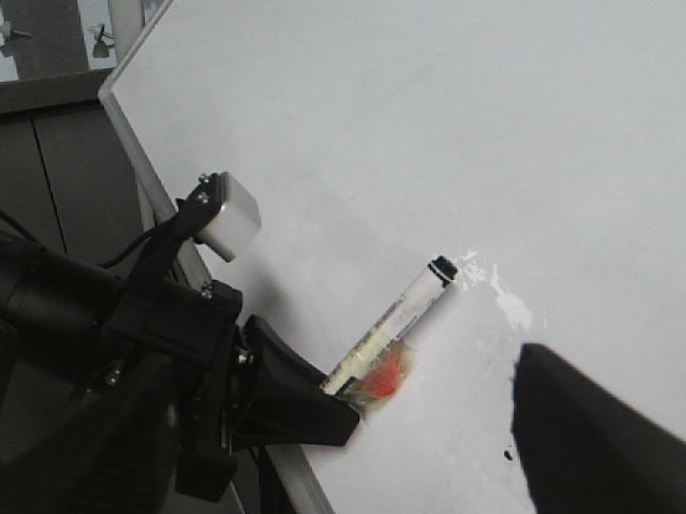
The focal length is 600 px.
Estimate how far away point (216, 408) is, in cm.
26.7
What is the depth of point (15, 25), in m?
0.90
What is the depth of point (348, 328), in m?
0.37
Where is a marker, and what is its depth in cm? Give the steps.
Pixel: (437, 275)
Edges: (331, 394), (449, 262)
Span in the image = √((449 − 331)² + (394 − 262)²) = 177 px
Actual span ≈ 9.5 cm
Depth = focal length × actual span ÷ span in the image = 600 × 9.5 ÷ 177 = 32.2 cm
